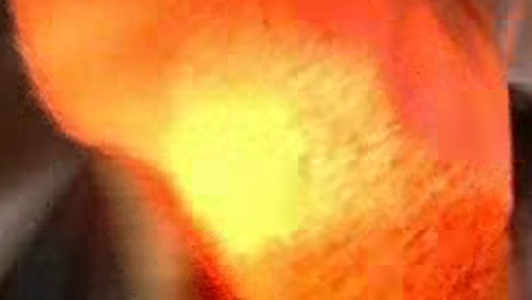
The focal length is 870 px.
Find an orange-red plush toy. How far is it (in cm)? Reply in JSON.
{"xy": [244, 27], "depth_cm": 7.7}
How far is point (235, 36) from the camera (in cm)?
7.7
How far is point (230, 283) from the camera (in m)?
0.076
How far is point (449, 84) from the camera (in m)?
0.078
